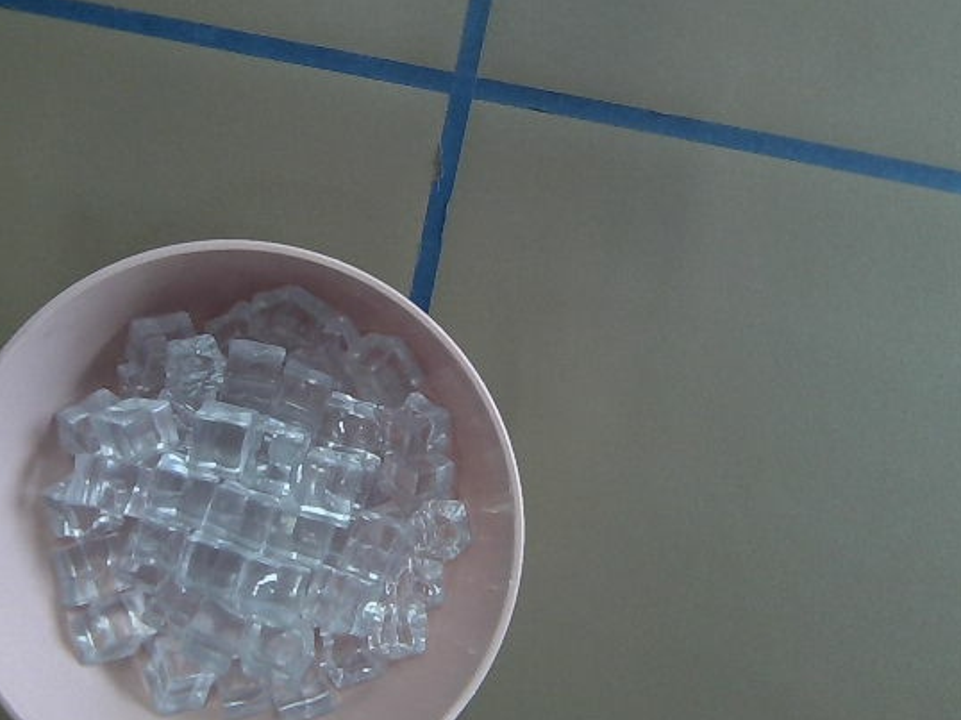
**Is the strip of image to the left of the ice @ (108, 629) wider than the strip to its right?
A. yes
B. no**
B. no

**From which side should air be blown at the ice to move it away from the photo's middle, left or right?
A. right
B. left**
A. right

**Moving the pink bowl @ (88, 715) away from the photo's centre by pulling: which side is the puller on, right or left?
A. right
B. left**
B. left

